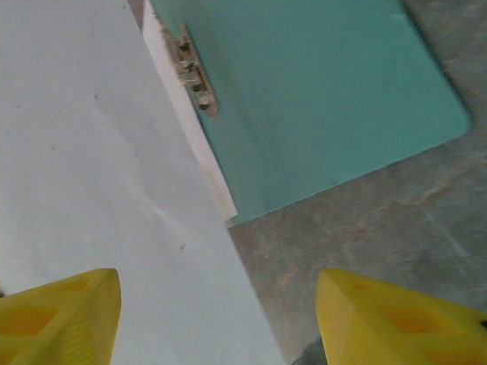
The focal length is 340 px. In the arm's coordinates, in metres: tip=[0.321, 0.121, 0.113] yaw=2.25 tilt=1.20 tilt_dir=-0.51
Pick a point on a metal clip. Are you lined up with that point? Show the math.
Metal clip: pixel (193, 78)
Going straight down, the gripper lands at: (472, 177)
Error right in the picture ≈ -0.247 m
Error up in the picture ≈ -0.107 m, ignoring height (the point only appears above the landing spot because of the viewpoint)
Picture right, in the arm's axes = (cos(yaw), sin(yaw)) = (cos(2.25), sin(2.25)) = (-0.628, 0.778)
Picture up, in the arm's axes = (-sin(yaw), cos(yaw)) = (-0.778, -0.628)
Move = error right × picture right + error up × picture up = -0.247 × (-0.628, 0.778) + (-0.107) × (-0.778, -0.628) = (0.238, -0.125) m
Goal = tip + move = (0.321, 0.121) + (0.238, -0.125) = (0.559, -0.004) m
Distance to move = √(0.238² + (-0.125)²) = 0.269 m
Lined up (within 0.02 m)? 0.269 ≥ 0.02, so no
